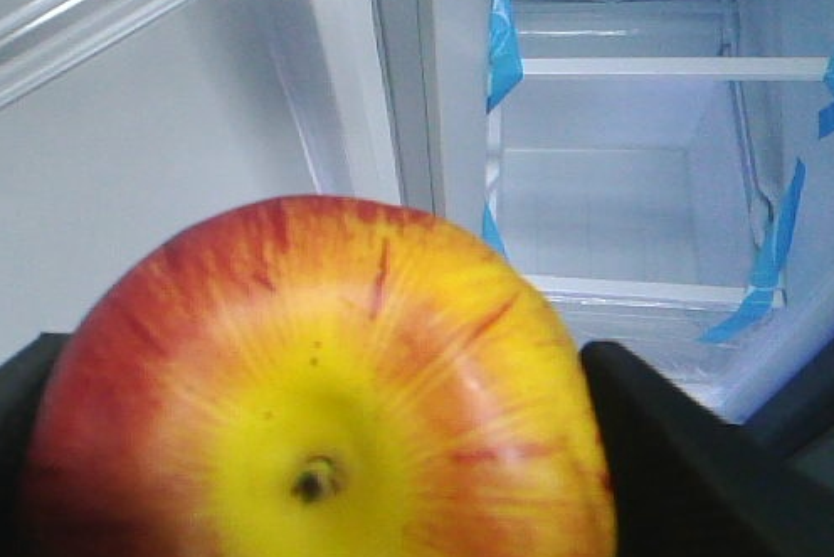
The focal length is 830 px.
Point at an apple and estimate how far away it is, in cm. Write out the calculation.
Pixel: (320, 411)
Endpoints: (41, 408), (591, 408)
Span in the image = 591 − 41 = 550 px
Physical span ≈ 6.1 cm
Depth = focal length × physical span ÷ span in the image = 830 × 6.1 ÷ 550 = 9.2 cm
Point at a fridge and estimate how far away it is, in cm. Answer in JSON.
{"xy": [91, 32], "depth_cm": 18.6}
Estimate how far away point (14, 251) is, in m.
0.35
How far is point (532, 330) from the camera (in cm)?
9.5
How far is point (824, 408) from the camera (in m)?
0.82
